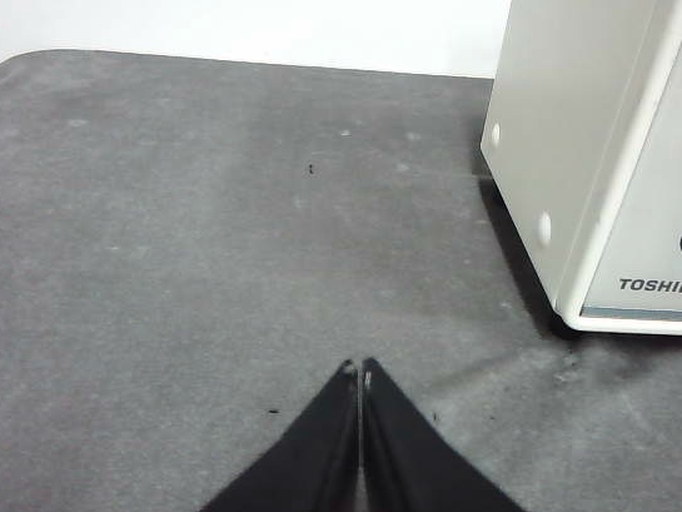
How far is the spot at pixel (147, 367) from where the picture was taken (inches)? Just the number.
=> 10.8
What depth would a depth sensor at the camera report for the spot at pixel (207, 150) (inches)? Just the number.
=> 18.7
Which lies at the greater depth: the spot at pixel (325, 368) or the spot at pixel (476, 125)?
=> spot at pixel (476, 125)
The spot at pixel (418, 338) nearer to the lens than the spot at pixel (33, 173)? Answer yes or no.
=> yes
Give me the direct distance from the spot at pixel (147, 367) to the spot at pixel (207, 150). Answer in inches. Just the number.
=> 9.7
